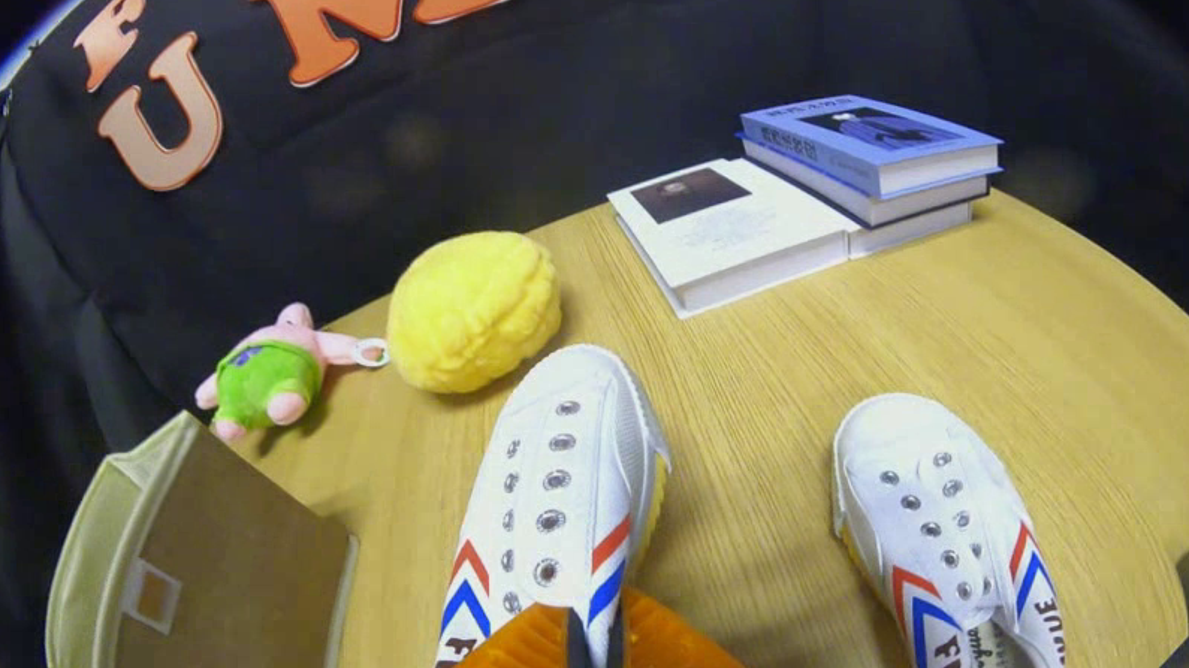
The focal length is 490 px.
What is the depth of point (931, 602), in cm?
13.5
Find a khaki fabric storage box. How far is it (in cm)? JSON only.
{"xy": [249, 635], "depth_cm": 19.0}
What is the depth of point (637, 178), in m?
0.652
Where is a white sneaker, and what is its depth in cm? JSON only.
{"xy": [561, 513], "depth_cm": 15.0}
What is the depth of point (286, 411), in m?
0.429
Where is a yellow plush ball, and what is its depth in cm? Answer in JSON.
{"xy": [474, 296], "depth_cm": 33.9}
